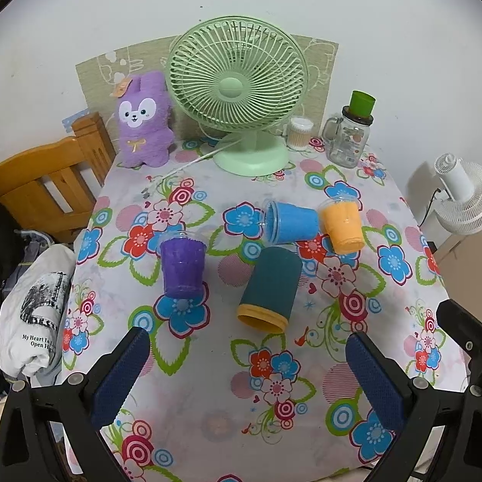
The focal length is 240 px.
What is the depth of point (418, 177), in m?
0.705
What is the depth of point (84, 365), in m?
0.277
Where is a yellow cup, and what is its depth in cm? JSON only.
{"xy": [339, 214], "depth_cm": 35.2}
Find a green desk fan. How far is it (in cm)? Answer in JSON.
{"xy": [238, 74], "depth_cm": 24.8}
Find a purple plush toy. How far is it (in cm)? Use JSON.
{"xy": [142, 110], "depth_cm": 38.7}
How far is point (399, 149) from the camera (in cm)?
60.0
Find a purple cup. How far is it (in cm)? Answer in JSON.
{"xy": [183, 252], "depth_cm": 30.6}
